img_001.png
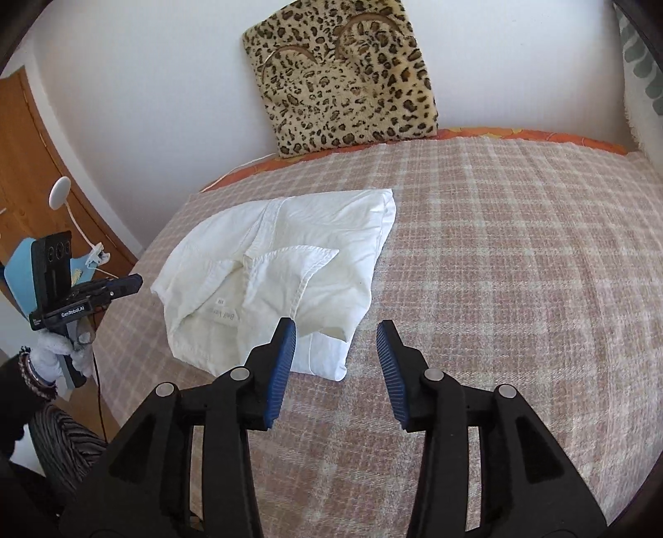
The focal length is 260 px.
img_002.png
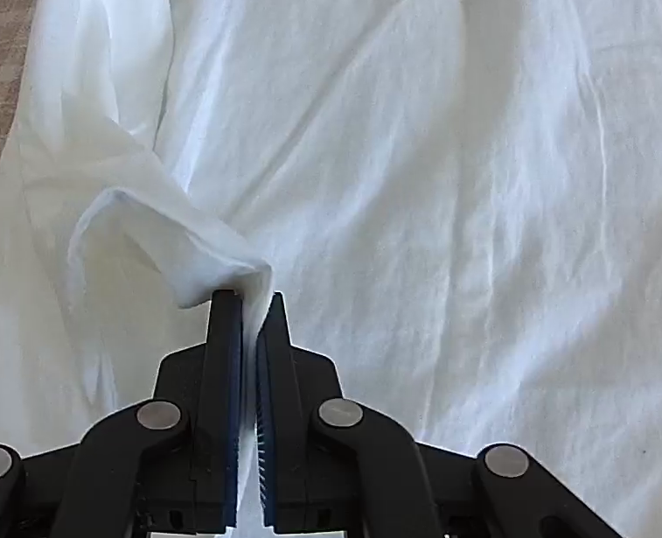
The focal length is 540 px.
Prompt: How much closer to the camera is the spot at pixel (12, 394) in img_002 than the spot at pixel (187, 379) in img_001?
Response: 10.9 centimetres.

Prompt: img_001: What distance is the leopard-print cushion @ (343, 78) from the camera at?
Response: 41.5 centimetres.

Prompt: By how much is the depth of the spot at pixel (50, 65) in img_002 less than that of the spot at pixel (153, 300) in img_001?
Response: 25.7 centimetres.

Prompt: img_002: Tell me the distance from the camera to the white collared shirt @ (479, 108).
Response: 16.9 centimetres.

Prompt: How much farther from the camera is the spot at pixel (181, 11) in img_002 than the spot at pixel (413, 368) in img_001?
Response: 10.5 centimetres.

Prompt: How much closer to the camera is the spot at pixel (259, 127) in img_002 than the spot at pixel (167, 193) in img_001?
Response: 74.4 centimetres.

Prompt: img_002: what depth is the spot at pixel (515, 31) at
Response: 16.9 centimetres.

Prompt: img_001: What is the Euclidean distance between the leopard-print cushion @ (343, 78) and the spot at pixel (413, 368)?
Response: 52.4 centimetres.

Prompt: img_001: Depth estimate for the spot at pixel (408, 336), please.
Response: 21.3 centimetres.

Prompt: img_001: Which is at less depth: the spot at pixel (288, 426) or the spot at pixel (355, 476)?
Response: The spot at pixel (355, 476).

